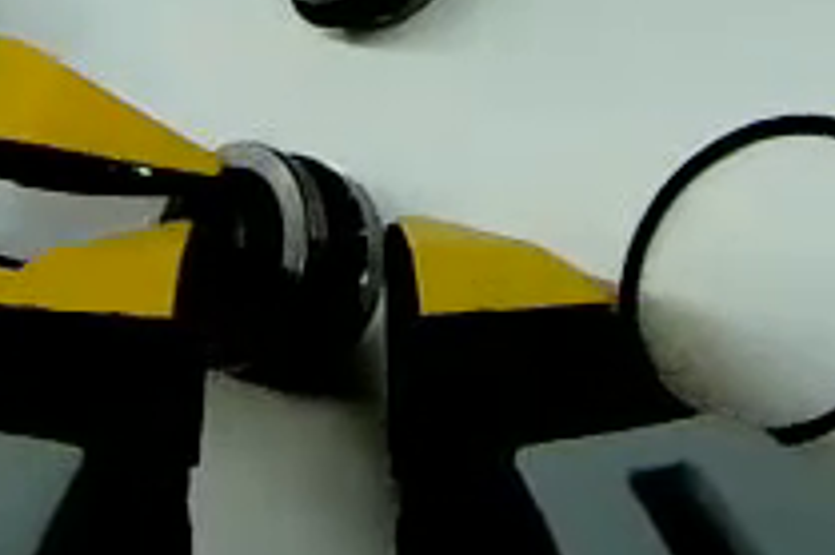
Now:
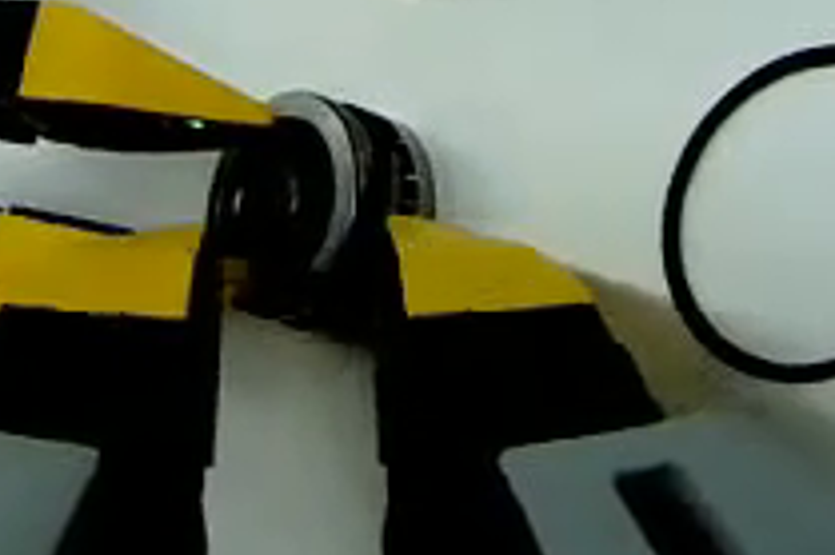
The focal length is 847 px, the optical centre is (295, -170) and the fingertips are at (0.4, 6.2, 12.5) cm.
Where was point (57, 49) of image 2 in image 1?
[3, 85]
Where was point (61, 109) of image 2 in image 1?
[5, 147]
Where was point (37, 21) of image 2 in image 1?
out of view
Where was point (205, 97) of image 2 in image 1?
[152, 143]
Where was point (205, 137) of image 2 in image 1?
[151, 184]
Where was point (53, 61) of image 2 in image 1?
out of view
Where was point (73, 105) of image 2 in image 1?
[18, 144]
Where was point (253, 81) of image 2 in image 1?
[200, 129]
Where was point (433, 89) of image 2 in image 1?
[386, 143]
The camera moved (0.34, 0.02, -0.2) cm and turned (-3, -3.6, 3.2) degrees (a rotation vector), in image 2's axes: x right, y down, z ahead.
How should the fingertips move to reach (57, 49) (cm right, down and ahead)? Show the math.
In image 1: (3, 85)
Lens distortion: too large to triangulate
Depth by eye ≈ 14.6 cm
Right of the camera ≈ -4.3 cm
Down from the camera ≈ 4.0 cm
Offset = (right, down, depth) - fingertips = (-4.3, 4.0, 14.6) - (0.4, 6.2, 12.5) = (-4.7, -2.2, 2.1) cm
If I closed now, would that point be between the fingertips? no
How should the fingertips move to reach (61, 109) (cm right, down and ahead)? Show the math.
In image 1: (5, 147)
Lens distortion: too large to triangulate
Depth by eye ≈ 14.2 cm
Right of the camera ≈ -4.2 cm
Down from the camera ≈ 5.0 cm
Offset = (right, down, depth) - fingertips = (-4.2, 5.0, 14.2) - (0.4, 6.2, 12.5) = (-4.6, -1.2, 1.7) cm
If I closed now, would that point be between the fingertips? no
